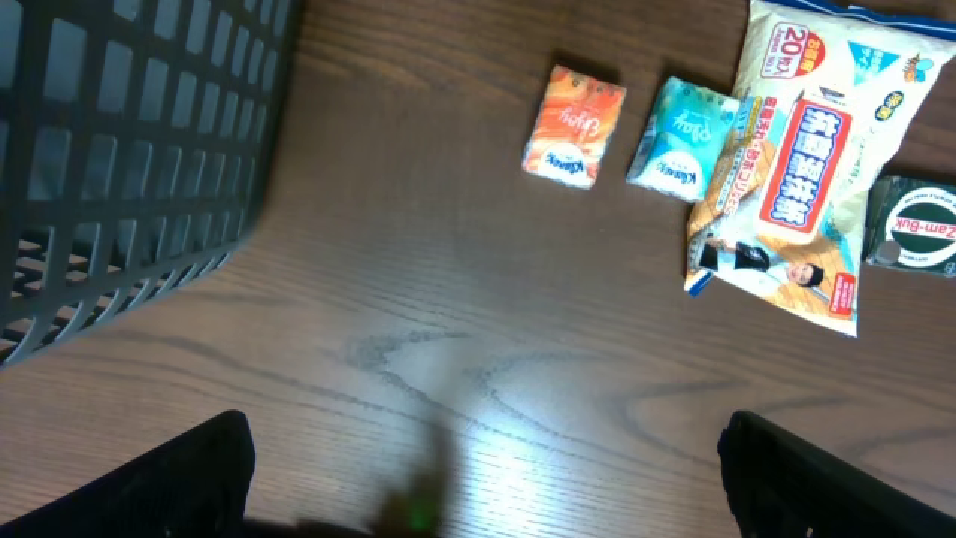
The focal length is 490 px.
The gap between the jaw tips and the green packet @ (911, 218) is about 39 centimeters.
